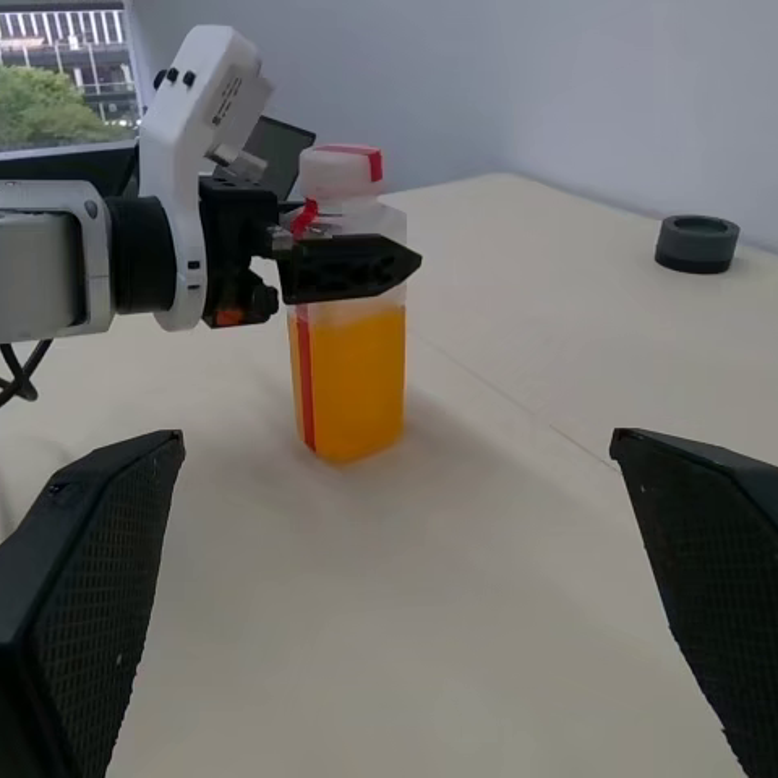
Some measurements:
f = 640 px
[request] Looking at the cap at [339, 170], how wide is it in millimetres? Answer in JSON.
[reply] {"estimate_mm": 26}
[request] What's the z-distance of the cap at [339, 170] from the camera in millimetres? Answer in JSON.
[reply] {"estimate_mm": 290}
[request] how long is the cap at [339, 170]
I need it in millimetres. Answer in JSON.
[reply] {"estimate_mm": 39}
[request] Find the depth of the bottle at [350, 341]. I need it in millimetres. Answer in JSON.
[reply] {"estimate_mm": 335}
